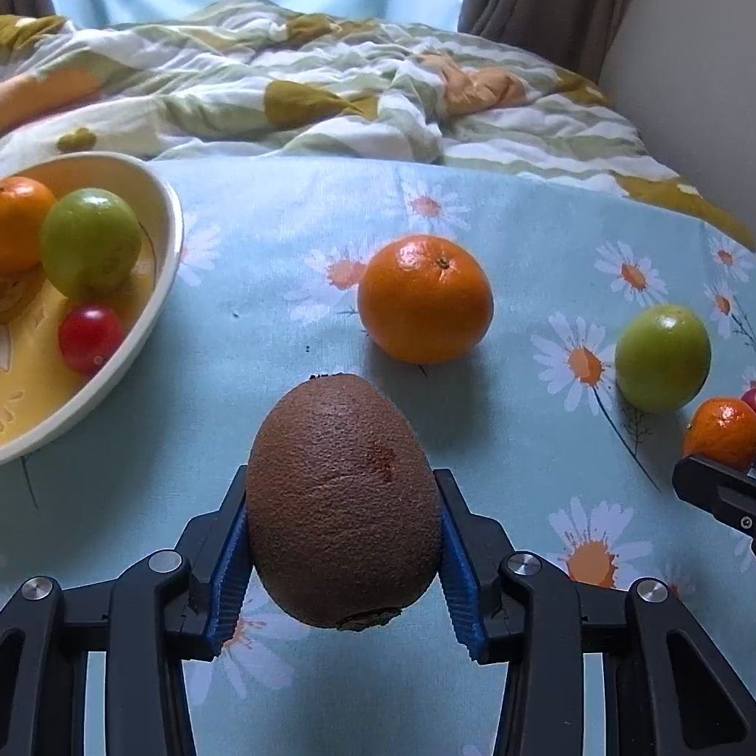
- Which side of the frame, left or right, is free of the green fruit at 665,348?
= left
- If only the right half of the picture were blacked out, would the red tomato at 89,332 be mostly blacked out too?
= no
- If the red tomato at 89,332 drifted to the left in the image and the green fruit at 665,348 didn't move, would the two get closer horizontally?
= no
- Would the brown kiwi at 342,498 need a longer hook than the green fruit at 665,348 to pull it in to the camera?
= no
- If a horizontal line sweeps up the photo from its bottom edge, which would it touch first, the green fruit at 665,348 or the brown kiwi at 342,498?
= the brown kiwi
